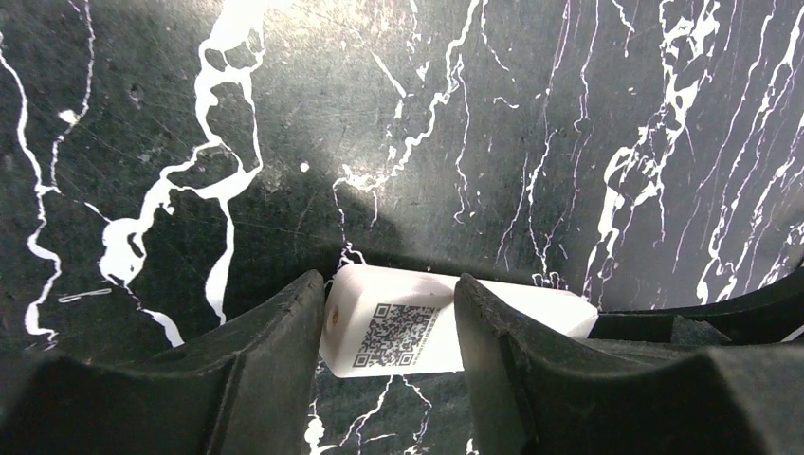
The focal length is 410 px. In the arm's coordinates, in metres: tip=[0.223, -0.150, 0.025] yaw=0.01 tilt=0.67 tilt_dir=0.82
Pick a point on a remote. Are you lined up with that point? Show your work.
Remote: pixel (408, 327)
Where the gripper would land if lowered straight down: (388, 280)
Error right in the image: about 0.001 m
Error up in the image: about -0.012 m
Image right, in the arm's axes = (cos(yaw), sin(yaw)) = (cos(0.01), sin(0.01)) = (1.000, 0.010)
Image up, in the arm's axes = (-sin(yaw), cos(yaw)) = (-0.010, 1.000)
Move = error right * image right + error up * image up = 0.001 * (1.000, 0.010) + (-0.012) * (-0.010, 1.000) = (0.001, -0.012) m
Goal = tip + move = (0.223, -0.150) + (0.001, -0.012) = (0.224, -0.162) m
Length of the move = sqrt(0.001^2 + (-0.012)^2) = 0.012 m
Lined up (within 0.02 m)? 0.012 < 0.02, so yes
